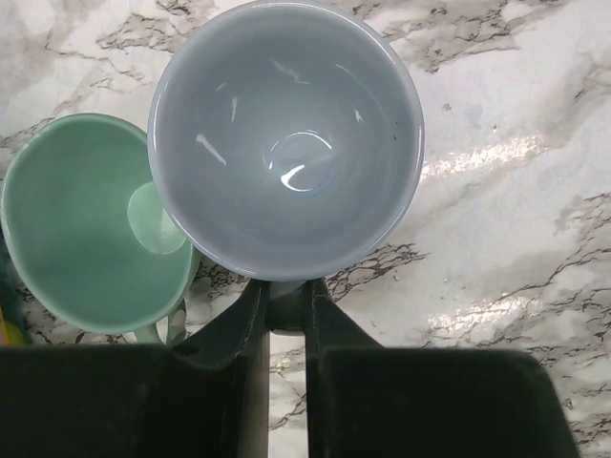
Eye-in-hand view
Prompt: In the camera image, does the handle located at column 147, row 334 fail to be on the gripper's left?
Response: no

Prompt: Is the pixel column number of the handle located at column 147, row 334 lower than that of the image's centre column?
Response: yes

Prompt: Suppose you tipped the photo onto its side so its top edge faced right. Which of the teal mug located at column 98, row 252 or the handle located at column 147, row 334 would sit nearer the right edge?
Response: the teal mug

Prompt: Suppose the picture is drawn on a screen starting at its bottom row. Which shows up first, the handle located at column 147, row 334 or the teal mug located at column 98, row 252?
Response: the handle

